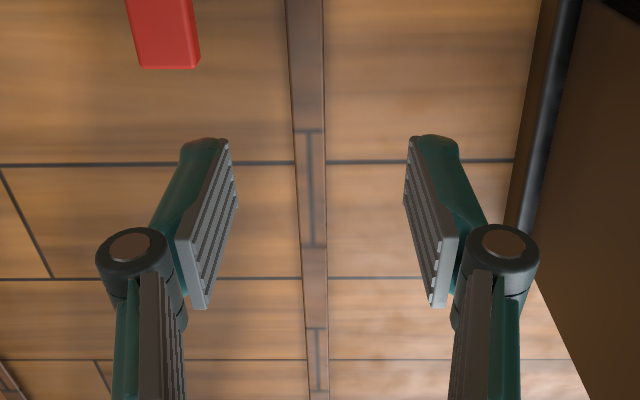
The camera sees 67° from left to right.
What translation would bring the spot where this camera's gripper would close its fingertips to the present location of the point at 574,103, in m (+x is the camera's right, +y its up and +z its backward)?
(0.096, 0.035, -0.045)

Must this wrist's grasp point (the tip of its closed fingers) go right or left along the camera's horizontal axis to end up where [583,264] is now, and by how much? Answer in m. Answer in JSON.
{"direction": "right", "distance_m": 0.100}

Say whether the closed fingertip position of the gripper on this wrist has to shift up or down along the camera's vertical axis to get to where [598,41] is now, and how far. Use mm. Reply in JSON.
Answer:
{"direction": "up", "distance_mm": 52}

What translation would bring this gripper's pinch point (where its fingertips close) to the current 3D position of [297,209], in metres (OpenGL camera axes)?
(-0.011, -0.006, -0.111)

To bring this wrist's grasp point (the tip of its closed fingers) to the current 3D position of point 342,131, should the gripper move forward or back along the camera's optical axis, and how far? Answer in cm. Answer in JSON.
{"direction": "forward", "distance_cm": 8.8}

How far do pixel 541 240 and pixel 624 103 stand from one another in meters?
0.088

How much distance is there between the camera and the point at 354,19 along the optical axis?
194 millimetres

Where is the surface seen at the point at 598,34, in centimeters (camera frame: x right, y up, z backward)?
(9.3, 5.5, -16.1)

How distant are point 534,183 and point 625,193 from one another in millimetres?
67

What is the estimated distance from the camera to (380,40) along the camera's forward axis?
0.199m

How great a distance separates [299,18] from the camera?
0.189 meters

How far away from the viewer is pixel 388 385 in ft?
1.144

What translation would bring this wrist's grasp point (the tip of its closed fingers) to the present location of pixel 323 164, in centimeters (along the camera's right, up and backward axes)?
(0.2, 1.6, -9.3)

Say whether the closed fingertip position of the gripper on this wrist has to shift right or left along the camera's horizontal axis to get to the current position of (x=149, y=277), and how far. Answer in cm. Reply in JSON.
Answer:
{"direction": "left", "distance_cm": 3.4}

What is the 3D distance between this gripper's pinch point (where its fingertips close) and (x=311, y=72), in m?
0.084

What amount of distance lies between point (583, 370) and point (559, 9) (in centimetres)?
13.7

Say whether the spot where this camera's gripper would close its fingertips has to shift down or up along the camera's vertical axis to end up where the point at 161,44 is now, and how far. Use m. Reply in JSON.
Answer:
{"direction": "up", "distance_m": 0.050}

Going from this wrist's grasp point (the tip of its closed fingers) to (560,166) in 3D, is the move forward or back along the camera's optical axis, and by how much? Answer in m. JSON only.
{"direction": "forward", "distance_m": 0.061}

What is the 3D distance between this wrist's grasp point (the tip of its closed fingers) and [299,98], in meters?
0.085

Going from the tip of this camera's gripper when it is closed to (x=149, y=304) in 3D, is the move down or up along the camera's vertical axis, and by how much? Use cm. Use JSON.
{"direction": "down", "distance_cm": 2.1}
